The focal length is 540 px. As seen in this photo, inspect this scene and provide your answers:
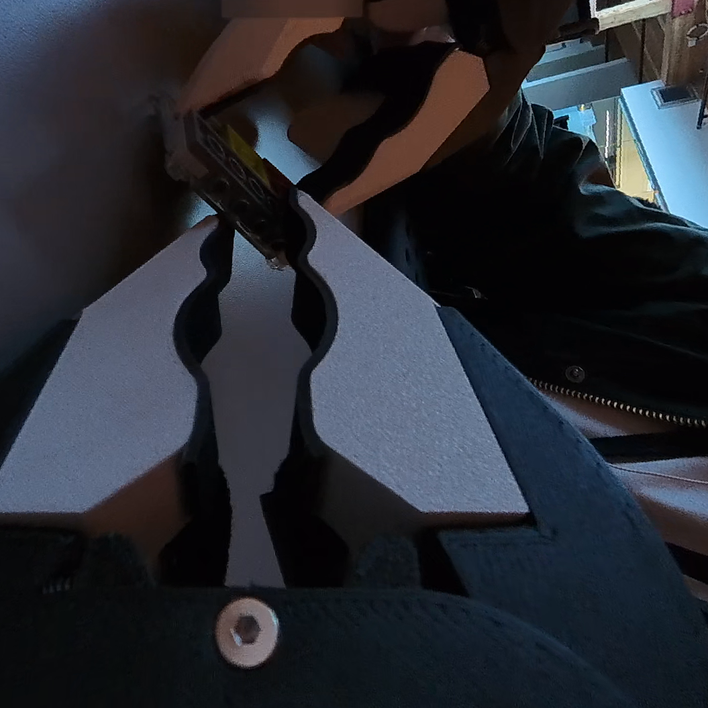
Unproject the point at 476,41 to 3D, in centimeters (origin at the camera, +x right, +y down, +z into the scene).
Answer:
(4.1, -11.0, 18.0)

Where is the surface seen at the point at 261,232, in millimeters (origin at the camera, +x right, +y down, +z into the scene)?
(-25, -32, 131)

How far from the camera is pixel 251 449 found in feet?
0.575

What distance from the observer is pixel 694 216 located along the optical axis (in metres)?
5.315

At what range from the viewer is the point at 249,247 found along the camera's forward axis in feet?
0.604

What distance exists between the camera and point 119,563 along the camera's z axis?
2.37 inches

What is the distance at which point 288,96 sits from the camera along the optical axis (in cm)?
23.0

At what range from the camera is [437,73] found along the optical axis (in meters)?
0.171

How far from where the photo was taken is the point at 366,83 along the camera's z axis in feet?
0.639

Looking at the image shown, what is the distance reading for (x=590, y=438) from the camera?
0.395m

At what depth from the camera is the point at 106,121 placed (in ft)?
0.370
